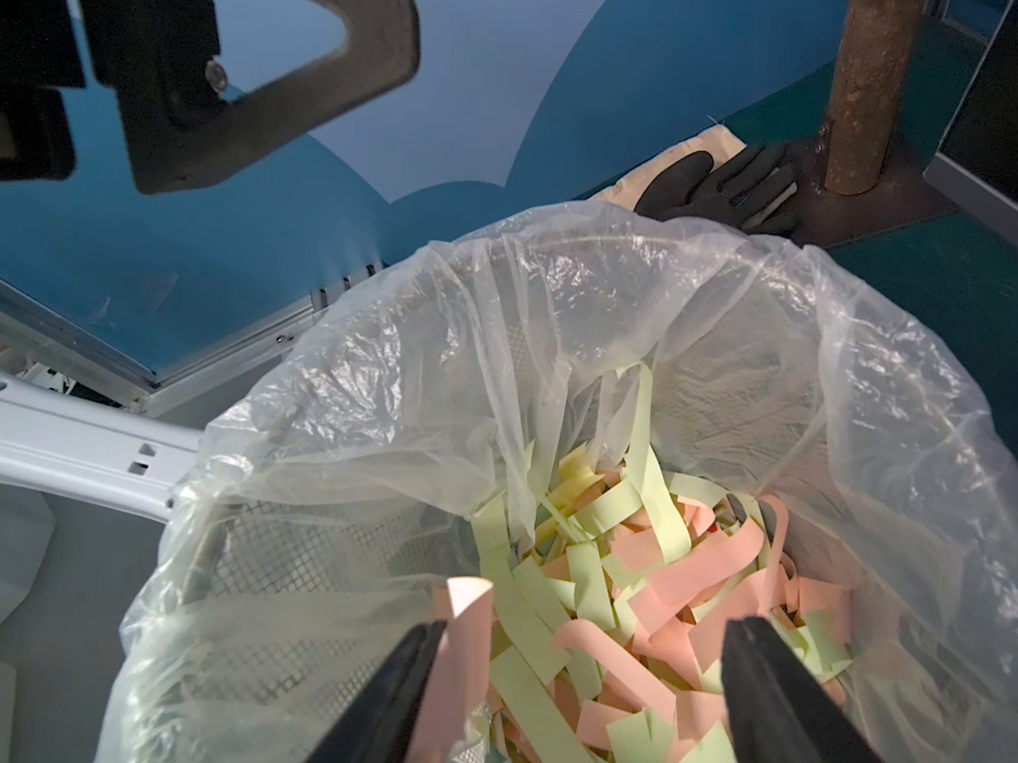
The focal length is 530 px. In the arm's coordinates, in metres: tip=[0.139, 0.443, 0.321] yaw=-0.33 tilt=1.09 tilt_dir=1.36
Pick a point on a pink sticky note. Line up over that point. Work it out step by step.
Pink sticky note: at (468, 639)
Going straight down, the gripper lands at: (670, 714)
Error right in the image ≈ -0.020 m
Error up in the image ≈ 0.002 m
Image right, in the arm's axes = (cos(yaw), sin(yaw)) = (cos(-0.33), sin(-0.33)) = (0.946, -0.324)
Image up, in the arm's axes = (-sin(yaw), cos(yaw)) = (0.324, 0.946)
Move = error right × image right + error up × image up = -0.020 × (0.946, -0.324) + 0.002 × (0.324, 0.946) = (-0.018, 0.008) m
Target = tip + move = (0.139, 0.443) + (-0.018, 0.008) = (0.121, 0.451) m
Length of the move = √((-0.018)² + 0.008²) = 0.01970 m
Lined up to begin with (within 0.02 m)? 0.01970 < 0.02, so yes
